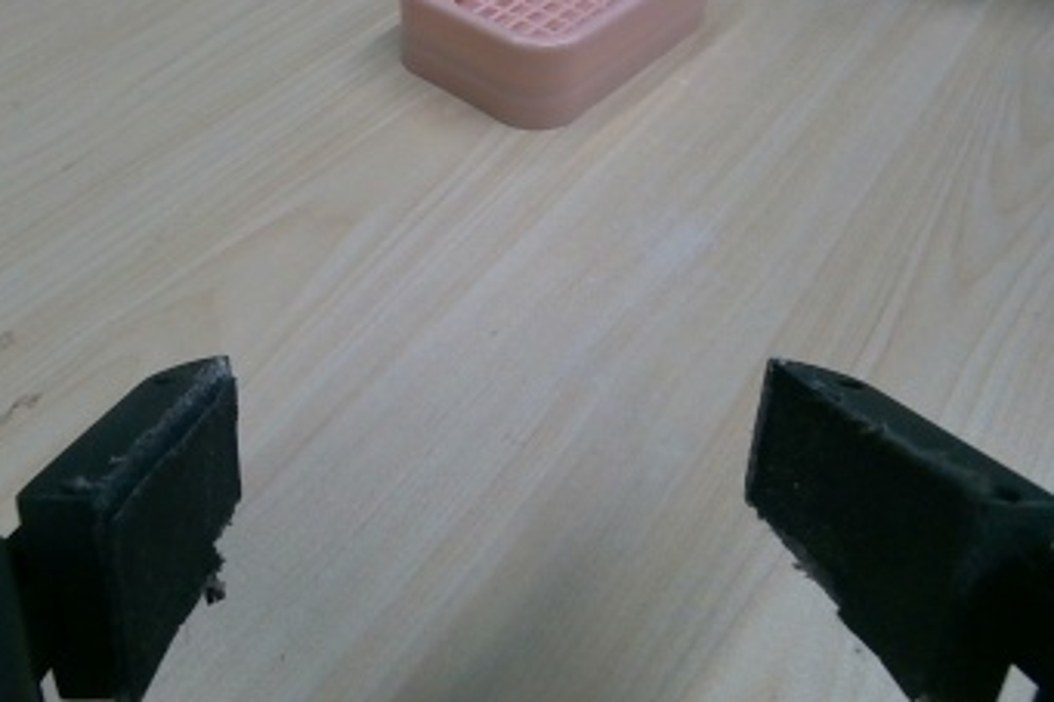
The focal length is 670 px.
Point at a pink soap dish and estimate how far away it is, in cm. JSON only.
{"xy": [530, 47], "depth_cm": 23.5}
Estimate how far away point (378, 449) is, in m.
0.188
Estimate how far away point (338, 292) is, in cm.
21.9
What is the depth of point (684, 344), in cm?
20.4
